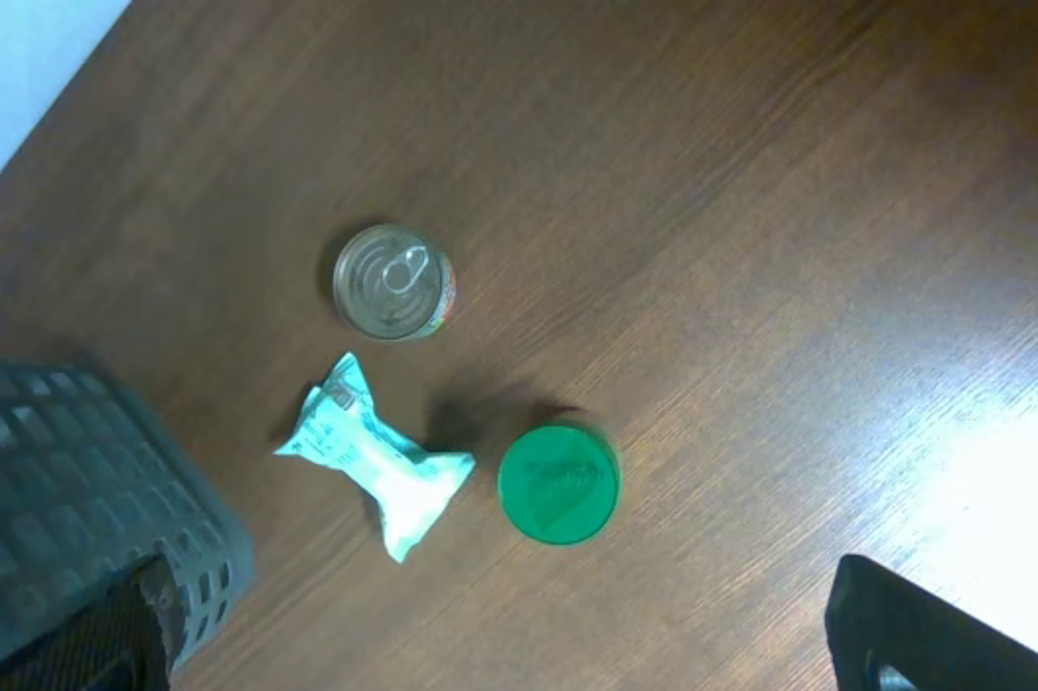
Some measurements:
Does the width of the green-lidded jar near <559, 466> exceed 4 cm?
Yes
